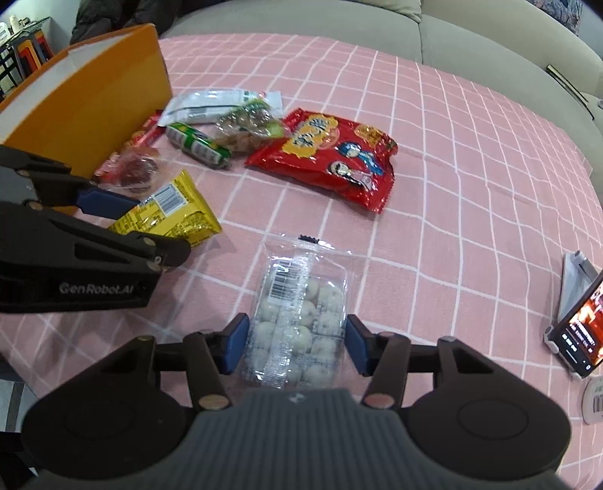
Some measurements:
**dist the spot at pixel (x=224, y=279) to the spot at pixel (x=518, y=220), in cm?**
Somewhere around 28.0cm.

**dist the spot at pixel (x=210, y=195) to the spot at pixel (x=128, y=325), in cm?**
Somewhere around 12.2cm.

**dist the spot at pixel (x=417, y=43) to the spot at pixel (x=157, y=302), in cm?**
Somewhere around 69.0cm.

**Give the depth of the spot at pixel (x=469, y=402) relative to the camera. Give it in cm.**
I'd estimate 5.0cm.

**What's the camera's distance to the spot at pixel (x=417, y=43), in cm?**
Roughly 46.4cm.

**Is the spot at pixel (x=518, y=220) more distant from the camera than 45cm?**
No.

